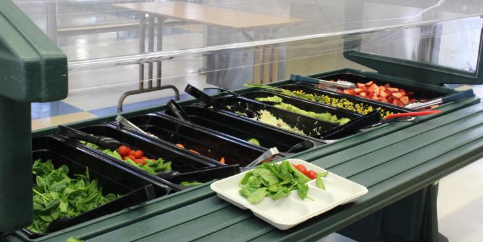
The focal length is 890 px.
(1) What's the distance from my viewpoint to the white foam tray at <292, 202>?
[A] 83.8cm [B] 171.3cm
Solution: B
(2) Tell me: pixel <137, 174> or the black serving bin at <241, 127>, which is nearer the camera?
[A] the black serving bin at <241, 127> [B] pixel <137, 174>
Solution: B
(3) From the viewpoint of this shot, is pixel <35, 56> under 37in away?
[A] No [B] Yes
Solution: A
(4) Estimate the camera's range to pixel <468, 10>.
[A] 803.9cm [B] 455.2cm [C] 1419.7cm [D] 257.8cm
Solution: D
